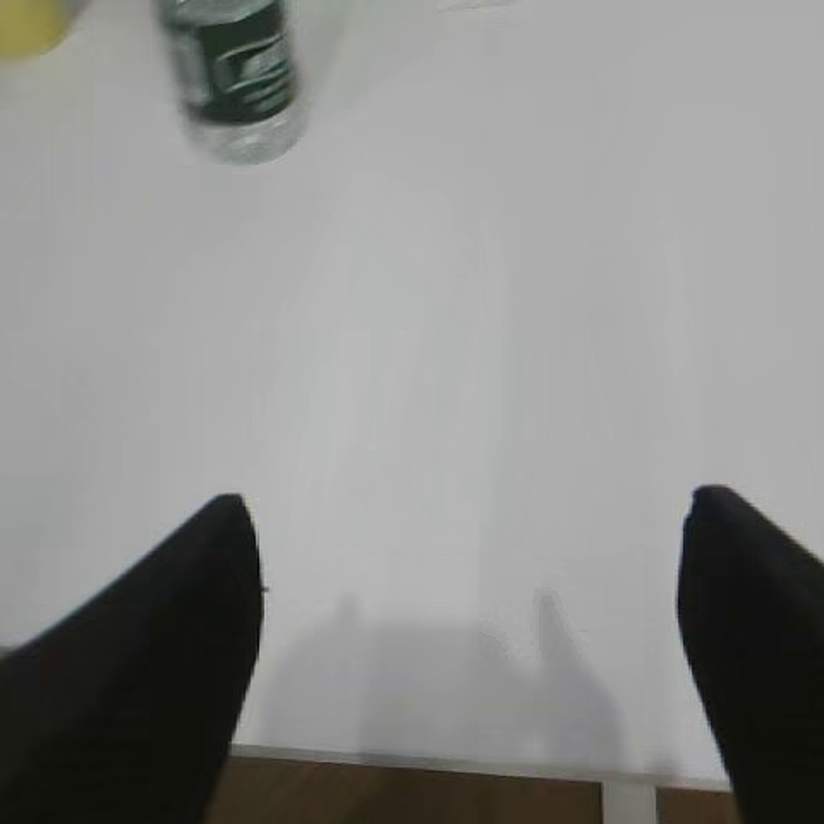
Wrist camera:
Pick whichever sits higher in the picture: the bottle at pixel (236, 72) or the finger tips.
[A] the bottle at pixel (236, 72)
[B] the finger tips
A
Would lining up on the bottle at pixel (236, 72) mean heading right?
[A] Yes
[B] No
B
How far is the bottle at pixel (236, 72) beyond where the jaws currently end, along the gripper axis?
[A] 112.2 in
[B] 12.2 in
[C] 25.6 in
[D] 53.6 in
B
